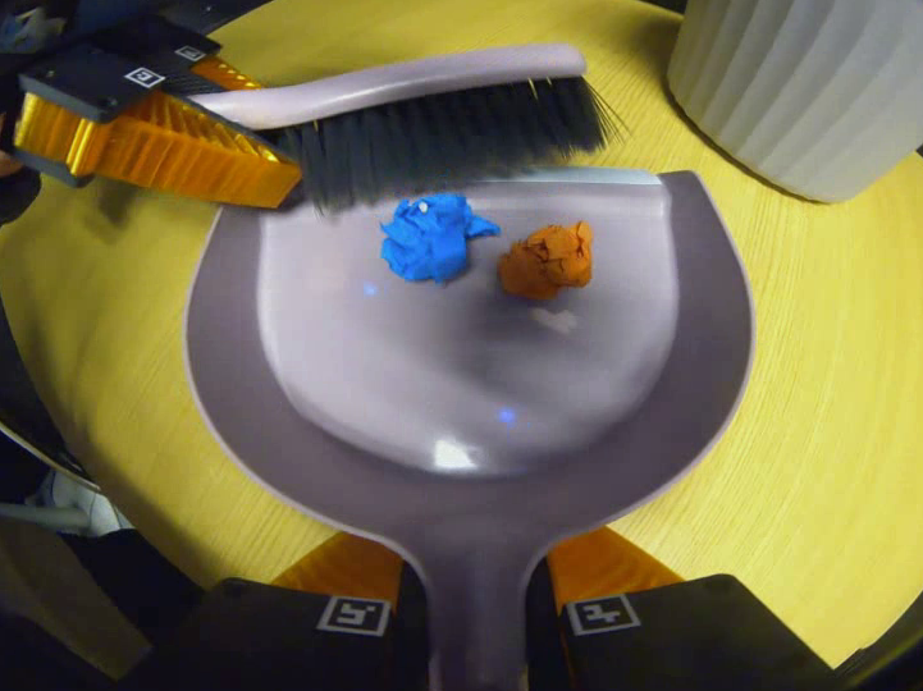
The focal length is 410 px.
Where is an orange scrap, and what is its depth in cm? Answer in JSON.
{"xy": [543, 266], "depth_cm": 15.7}
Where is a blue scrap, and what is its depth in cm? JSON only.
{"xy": [429, 230], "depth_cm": 16.4}
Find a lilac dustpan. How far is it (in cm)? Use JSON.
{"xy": [462, 416], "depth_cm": 15.3}
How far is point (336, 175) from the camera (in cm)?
15.8
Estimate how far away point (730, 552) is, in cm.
12.9
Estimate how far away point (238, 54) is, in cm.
31.7
